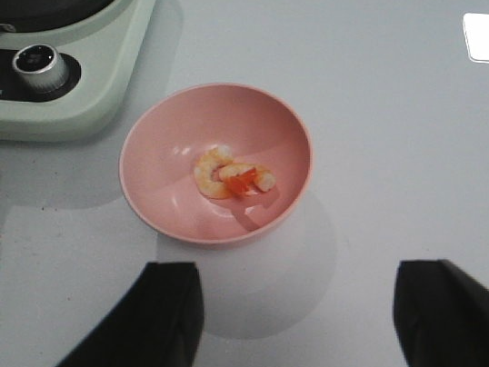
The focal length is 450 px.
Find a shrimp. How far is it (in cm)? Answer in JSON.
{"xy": [219, 156], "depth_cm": 35.8}
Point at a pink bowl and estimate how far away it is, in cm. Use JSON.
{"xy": [198, 118], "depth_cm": 35.5}
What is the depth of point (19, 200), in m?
0.36
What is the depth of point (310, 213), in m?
0.36
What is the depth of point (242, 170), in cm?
34.8
